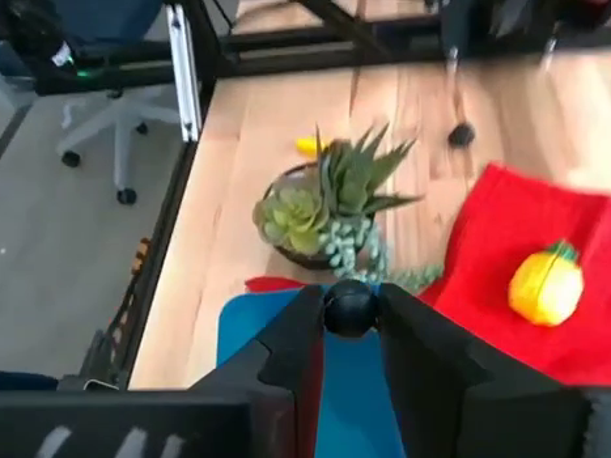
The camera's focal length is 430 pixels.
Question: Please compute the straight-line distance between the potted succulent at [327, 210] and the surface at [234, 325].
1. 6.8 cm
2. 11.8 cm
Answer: 2

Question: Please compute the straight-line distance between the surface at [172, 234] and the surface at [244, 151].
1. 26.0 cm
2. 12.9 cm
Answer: 2

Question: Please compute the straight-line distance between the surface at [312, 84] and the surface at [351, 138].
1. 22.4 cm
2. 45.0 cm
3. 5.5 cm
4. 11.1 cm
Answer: 4

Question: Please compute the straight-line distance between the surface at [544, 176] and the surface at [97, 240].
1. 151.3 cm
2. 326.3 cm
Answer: 1

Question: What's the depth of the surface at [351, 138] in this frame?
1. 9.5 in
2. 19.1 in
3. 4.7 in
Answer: 2

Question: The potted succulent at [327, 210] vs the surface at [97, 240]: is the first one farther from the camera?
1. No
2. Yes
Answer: 1

